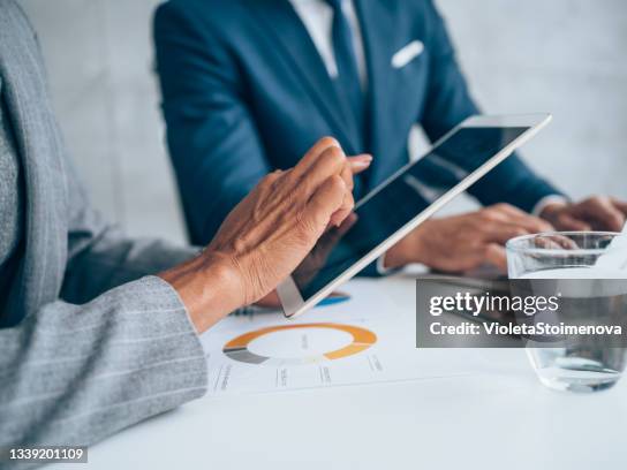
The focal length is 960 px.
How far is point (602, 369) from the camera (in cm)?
59.3
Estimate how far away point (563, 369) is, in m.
0.596
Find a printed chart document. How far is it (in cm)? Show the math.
Location: (331, 347)
Edge pixels: (206, 351), (522, 351)
Size in pixels = 522 - 206 = 316 px
Real size: about 22.5 cm
Depth = focal length * real size / size in pixels = 960 * 22.5 / 316 = 68.4 cm
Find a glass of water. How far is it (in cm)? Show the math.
Location: (580, 303)
Edge pixels: (575, 232), (587, 391)
Size in pixels = sqrt((587 - 575)^2 + (391 - 232)^2) = 159 px
Real size: about 9.7 cm
Depth = focal length * real size / size in pixels = 960 * 9.7 / 159 = 58.6 cm
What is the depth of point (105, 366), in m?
0.563
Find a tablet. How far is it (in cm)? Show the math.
Location: (406, 204)
Edge pixels: (281, 301), (546, 114)
Size in pixels = sqrt((546 - 281)^2 + (301 - 114)^2) = 324 px
Real size: about 24.5 cm
Depth = focal length * real size / size in pixels = 960 * 24.5 / 324 = 72.6 cm
